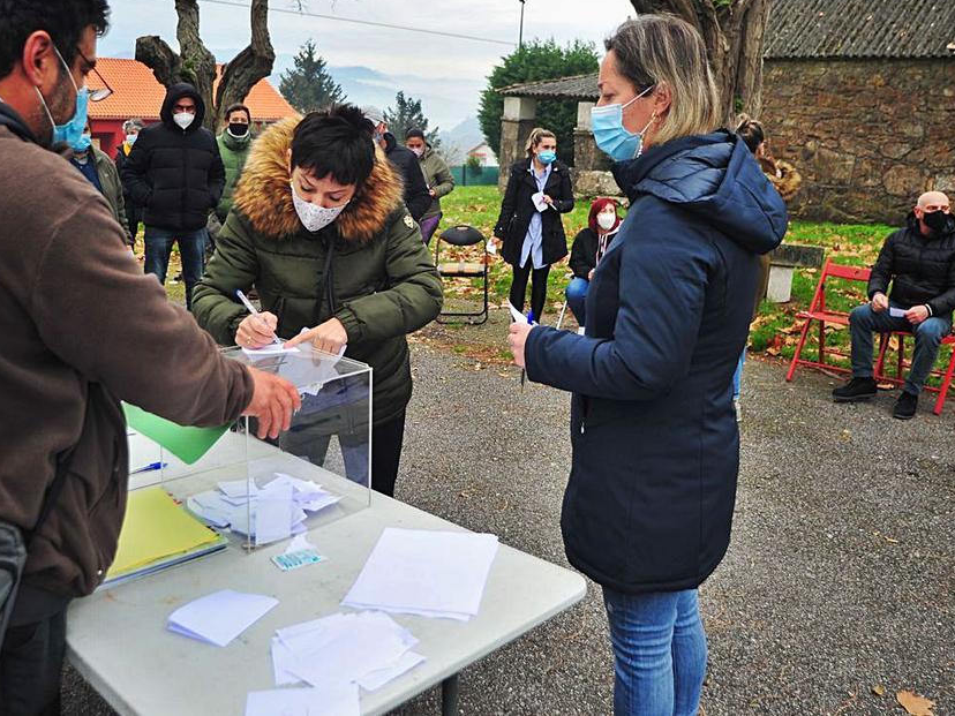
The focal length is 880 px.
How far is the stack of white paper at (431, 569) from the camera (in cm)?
199.2
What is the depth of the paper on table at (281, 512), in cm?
218.6
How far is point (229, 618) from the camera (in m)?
1.82
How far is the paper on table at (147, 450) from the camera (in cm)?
262.7
